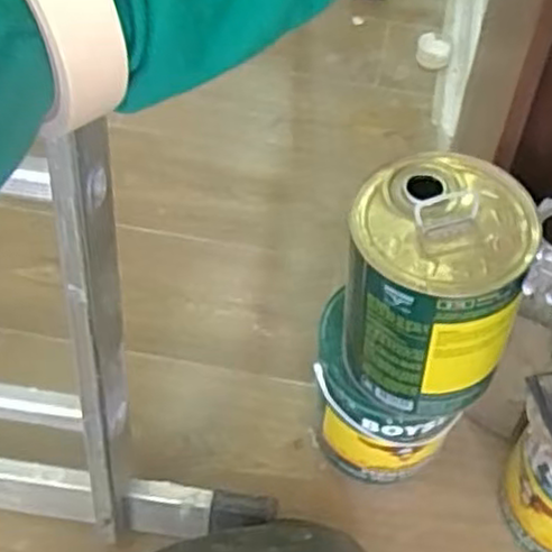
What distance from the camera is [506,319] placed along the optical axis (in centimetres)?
66.6

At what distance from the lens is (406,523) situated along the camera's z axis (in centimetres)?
92.3

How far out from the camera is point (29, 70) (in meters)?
0.262

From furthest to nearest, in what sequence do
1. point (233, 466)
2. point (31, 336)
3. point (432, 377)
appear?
point (31, 336) → point (233, 466) → point (432, 377)

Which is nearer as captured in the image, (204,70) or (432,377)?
(204,70)

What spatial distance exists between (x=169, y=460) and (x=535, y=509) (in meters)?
0.428

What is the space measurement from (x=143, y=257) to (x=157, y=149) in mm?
226

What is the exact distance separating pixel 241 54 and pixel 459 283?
36.2 centimetres

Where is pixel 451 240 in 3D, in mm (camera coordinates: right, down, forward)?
(147, -29, 647)

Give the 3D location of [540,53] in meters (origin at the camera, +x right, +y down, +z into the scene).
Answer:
(0.226, -0.191, 0.647)

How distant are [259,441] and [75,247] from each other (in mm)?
442

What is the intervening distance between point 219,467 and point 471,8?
1.056m

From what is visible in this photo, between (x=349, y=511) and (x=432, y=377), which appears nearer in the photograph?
(x=432, y=377)

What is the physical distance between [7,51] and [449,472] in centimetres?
85.4

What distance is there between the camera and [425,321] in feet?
2.101

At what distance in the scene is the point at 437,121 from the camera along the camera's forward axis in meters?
1.319

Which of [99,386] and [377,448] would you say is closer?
[99,386]

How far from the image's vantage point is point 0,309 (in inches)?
43.93

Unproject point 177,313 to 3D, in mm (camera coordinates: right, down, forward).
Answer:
(-132, 50, 1086)

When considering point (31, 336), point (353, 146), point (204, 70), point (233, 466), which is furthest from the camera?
point (353, 146)

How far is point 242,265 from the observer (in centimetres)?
114.9

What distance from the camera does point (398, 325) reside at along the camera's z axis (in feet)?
2.189

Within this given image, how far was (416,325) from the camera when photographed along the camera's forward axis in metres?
0.652
